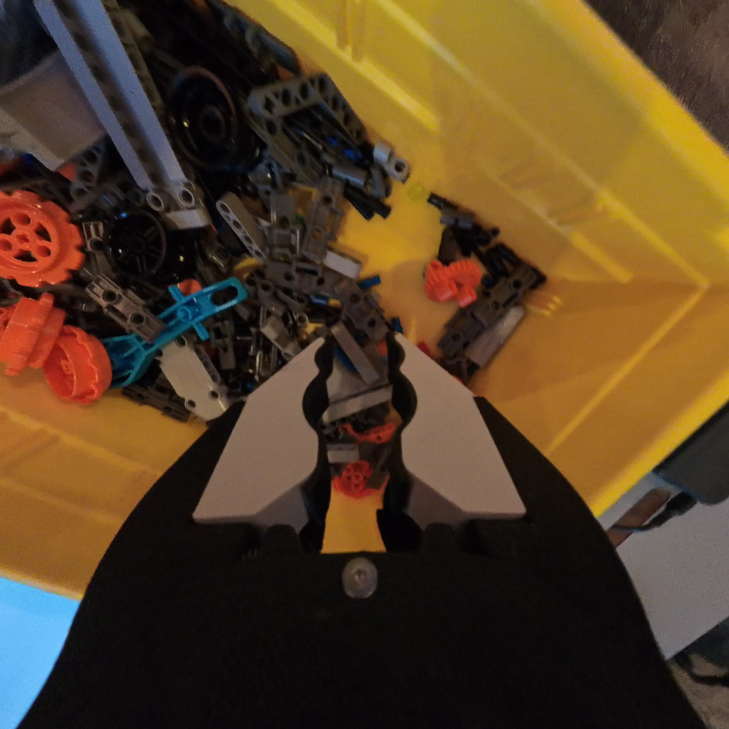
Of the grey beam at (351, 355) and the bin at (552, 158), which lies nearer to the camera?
The bin

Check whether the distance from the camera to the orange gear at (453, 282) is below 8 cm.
No

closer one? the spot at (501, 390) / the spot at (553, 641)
The spot at (553, 641)

